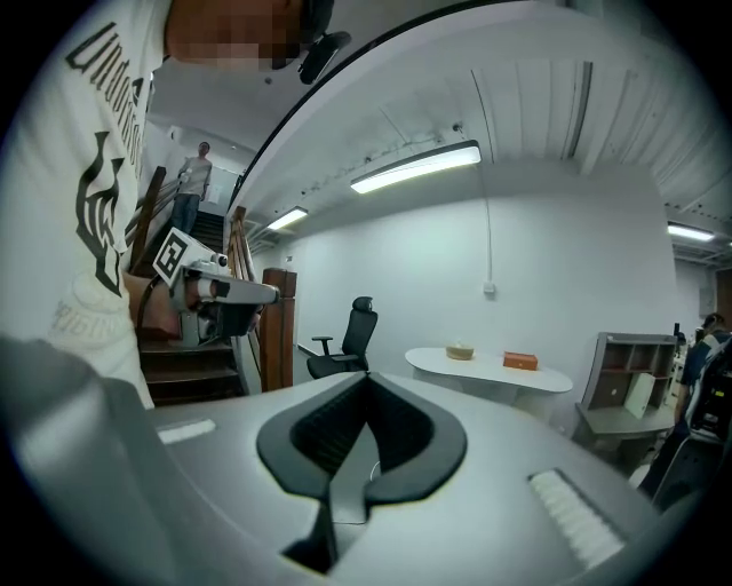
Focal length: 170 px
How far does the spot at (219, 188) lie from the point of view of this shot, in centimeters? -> 429.6
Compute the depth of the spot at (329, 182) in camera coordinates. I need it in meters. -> 2.079
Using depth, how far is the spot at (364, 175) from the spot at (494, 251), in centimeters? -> 138.3
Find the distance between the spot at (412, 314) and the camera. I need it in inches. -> 71.0
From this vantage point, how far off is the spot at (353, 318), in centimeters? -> 200.9
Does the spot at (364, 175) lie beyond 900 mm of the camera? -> yep
